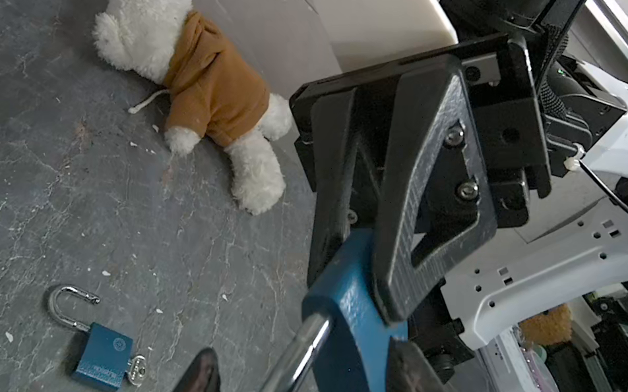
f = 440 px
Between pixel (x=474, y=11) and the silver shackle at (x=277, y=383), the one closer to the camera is the silver shackle at (x=277, y=383).
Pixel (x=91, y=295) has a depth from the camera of 14.6 inches.
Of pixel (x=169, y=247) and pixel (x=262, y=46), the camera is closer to pixel (x=169, y=247).
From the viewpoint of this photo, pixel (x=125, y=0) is 19.5 inches away.
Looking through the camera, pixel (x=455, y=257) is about 6.1 inches away.
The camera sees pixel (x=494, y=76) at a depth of 6.5 inches.
